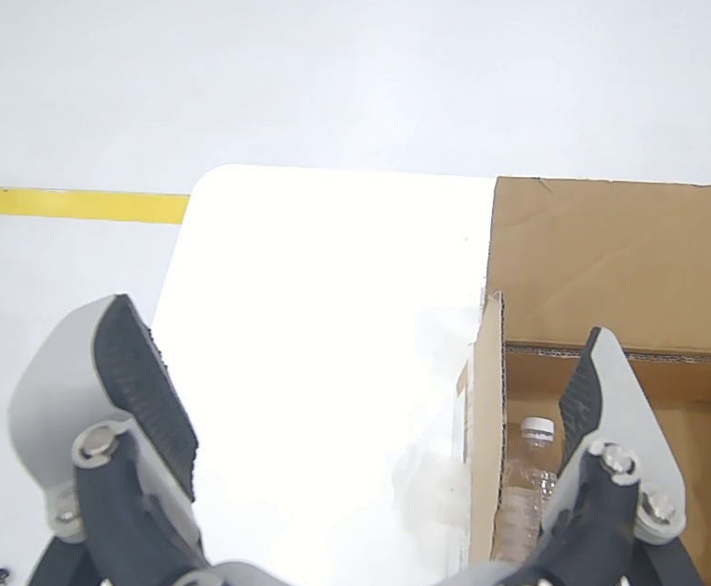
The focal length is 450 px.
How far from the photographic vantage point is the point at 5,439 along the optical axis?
1.12 metres

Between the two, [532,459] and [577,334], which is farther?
[532,459]

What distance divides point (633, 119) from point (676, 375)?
1302 millimetres

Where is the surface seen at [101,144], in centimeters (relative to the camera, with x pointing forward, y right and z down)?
(147.0, -83.2, -48.8)

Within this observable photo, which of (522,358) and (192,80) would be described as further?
(192,80)

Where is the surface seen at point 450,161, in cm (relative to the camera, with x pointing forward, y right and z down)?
(133.1, 28.4, -39.1)

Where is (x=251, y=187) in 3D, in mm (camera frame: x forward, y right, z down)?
(598, -138, -139)

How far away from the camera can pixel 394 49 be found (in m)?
1.52

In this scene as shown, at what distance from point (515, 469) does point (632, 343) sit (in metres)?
0.19

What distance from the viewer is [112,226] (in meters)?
1.34

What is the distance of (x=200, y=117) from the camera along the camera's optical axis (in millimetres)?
1477

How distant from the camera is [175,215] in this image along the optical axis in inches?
52.73

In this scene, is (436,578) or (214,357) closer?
(436,578)

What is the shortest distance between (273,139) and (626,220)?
4.188 feet

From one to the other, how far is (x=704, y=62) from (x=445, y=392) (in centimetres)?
166.2

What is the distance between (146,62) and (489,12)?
1.23 m

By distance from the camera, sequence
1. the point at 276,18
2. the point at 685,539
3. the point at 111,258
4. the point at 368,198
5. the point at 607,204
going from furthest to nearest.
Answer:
the point at 276,18 > the point at 111,258 > the point at 368,198 > the point at 685,539 > the point at 607,204

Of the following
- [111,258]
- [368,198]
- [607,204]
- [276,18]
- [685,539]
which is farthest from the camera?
[276,18]

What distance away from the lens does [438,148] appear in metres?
1.35

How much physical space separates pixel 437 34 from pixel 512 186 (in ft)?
4.86

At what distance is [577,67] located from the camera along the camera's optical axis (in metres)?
1.43

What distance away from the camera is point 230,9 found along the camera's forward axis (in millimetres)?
1662

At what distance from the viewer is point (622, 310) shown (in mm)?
310
